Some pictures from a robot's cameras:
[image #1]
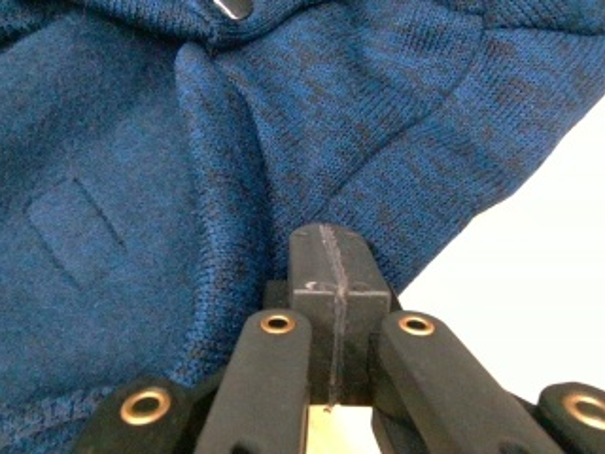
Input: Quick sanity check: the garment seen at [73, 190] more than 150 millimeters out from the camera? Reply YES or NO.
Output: NO.
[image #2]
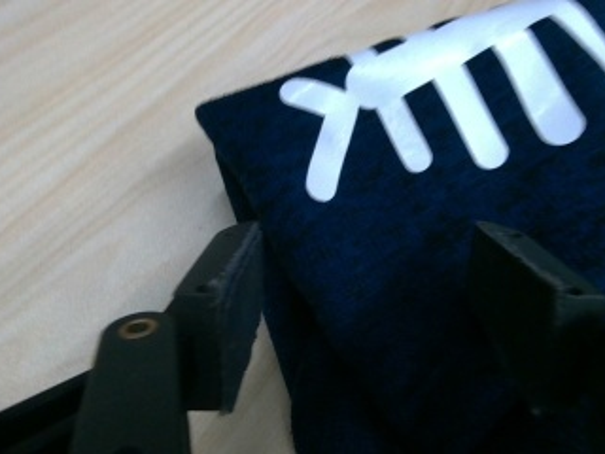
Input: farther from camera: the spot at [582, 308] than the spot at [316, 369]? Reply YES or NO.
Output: NO.
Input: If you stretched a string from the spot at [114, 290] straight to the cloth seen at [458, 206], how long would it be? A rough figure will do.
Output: 113 millimeters.
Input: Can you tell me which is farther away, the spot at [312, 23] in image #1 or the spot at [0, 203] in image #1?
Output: The spot at [312, 23] in image #1.
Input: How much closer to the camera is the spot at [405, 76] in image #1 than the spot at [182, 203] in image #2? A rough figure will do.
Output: 35 millimeters.
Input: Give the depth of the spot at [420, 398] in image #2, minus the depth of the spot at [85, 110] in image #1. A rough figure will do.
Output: -29 millimeters.
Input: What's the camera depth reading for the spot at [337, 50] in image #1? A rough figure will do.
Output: 127 millimeters.
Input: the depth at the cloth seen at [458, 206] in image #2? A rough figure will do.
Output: 98 millimeters.
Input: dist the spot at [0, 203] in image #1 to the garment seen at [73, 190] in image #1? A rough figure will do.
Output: 20 millimeters.
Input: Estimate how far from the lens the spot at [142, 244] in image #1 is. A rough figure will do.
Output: 102 millimeters.
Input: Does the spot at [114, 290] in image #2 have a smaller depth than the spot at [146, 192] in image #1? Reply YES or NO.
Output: NO.
